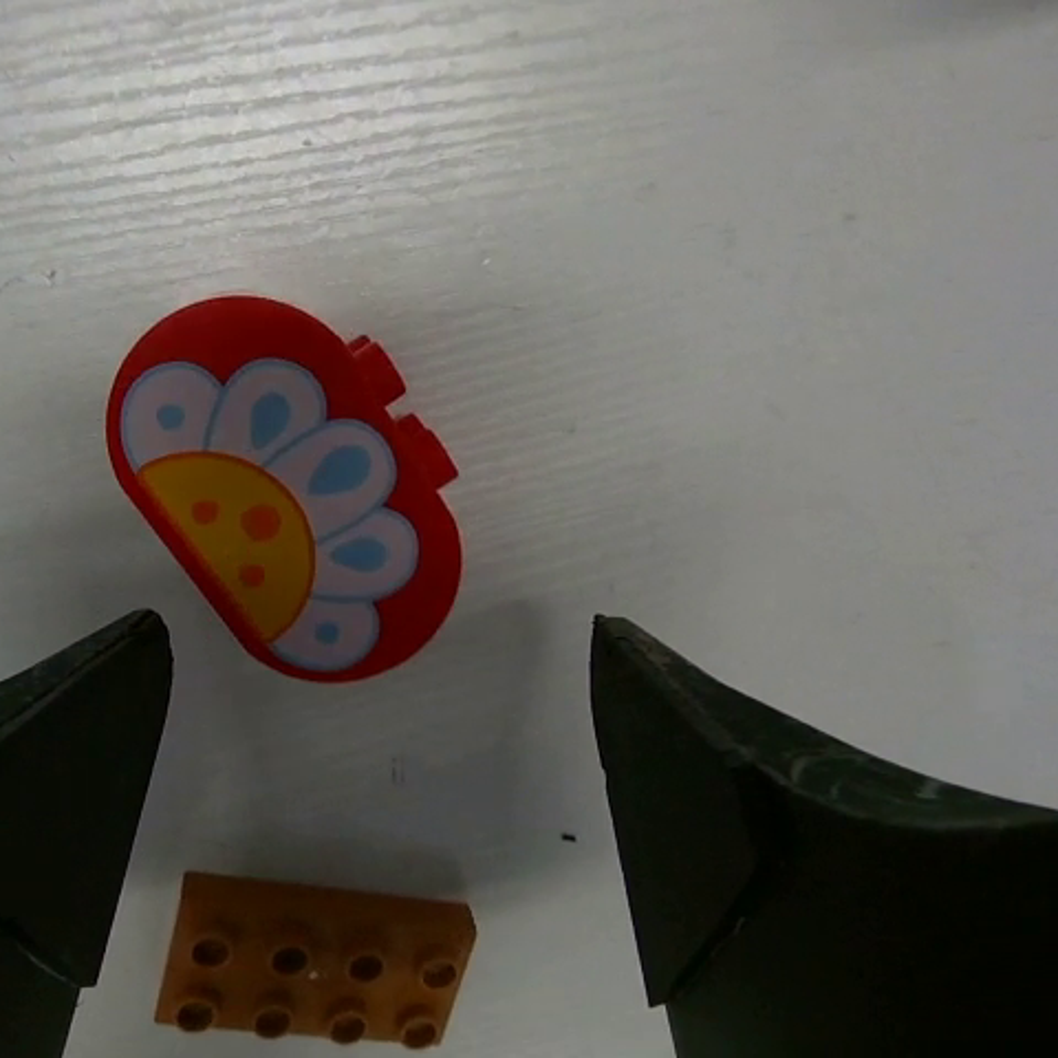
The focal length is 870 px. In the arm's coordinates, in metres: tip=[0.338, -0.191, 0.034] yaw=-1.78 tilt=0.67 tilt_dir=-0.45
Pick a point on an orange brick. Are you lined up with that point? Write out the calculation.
Orange brick: pixel (274, 959)
Spot straight below the gripper: (375, 634)
Error right in the picture ≈ -0.020 m
Error up in the picture ≈ -0.075 m
Picture right, in the arm's axes = (cos(yaw), sin(yaw)) = (cos(-1.78), sin(-1.78)) = (-0.208, -0.978)
Picture up, in the arm's axes = (-sin(yaw), cos(yaw)) = (0.978, -0.208)
Move = error right · picture right + error up · picture up = -0.020 · (-0.208, -0.978) + (-0.075) · (0.978, -0.208) = (-0.069, 0.035) m
Goal = tip + move = (0.338, -0.191) + (-0.069, 0.035) = (0.269, -0.156) m
Length of the move = √((-0.069)² + 0.035²) = 0.077 m
Lined up (within 0.02 m)? 0.077 ≥ 0.02, so no
